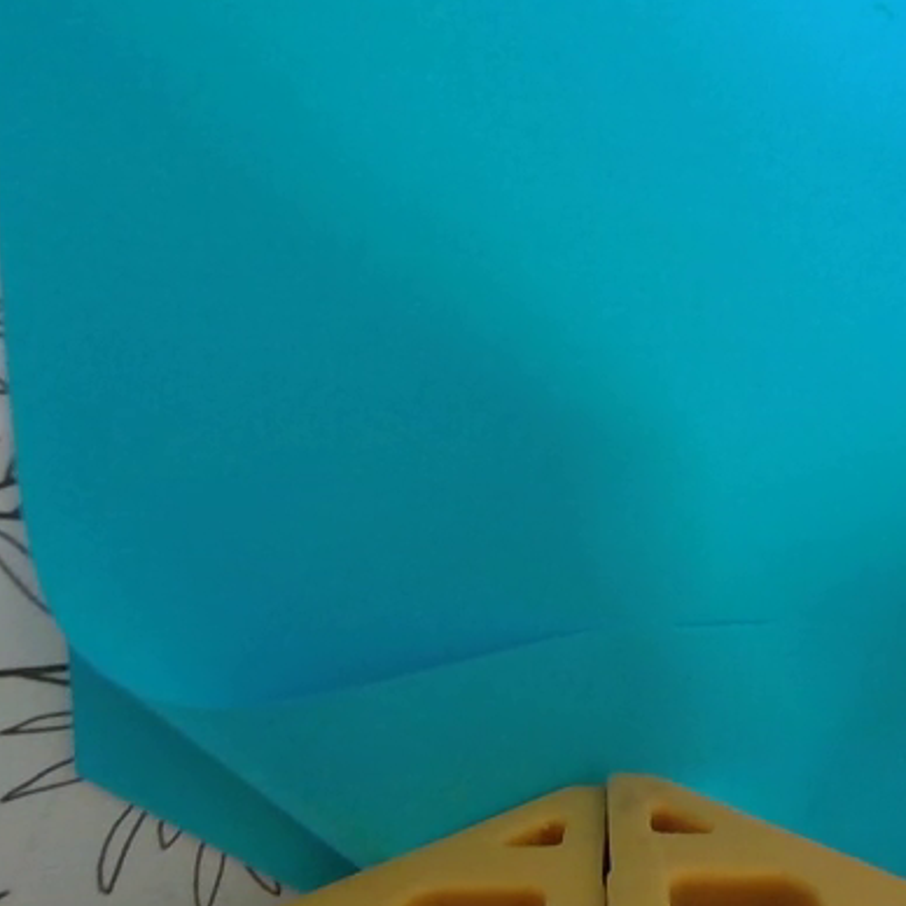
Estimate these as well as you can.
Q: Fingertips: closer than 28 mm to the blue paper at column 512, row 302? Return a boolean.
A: false
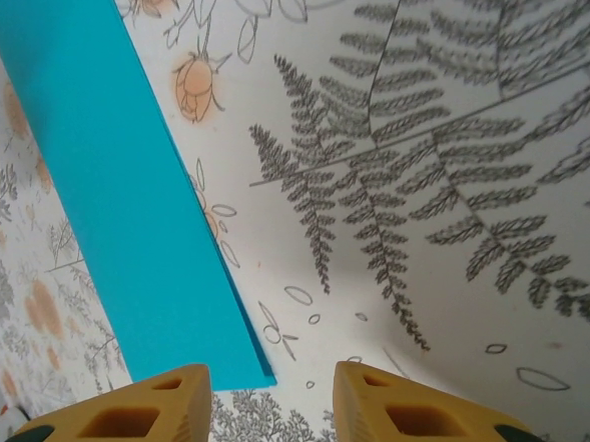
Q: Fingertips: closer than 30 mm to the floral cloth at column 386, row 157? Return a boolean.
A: false
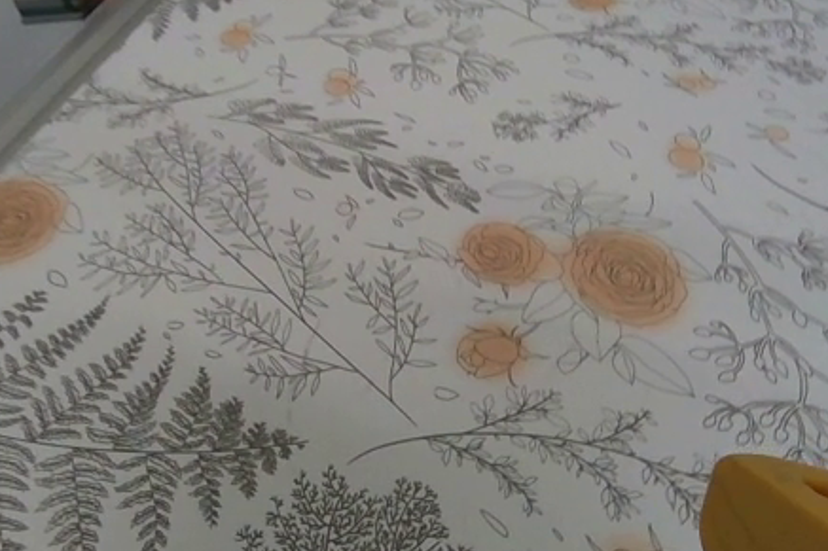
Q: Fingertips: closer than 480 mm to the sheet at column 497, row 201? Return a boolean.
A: true
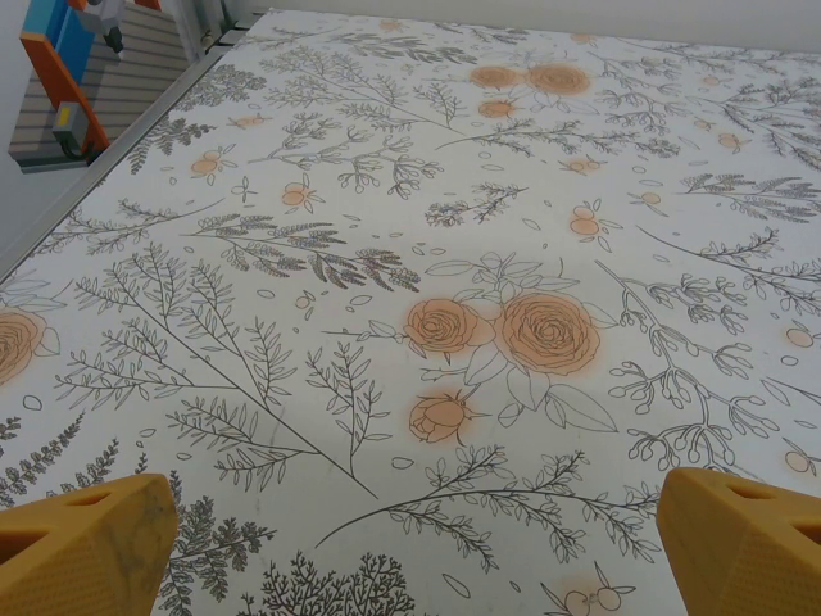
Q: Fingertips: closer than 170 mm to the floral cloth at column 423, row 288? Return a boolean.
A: true
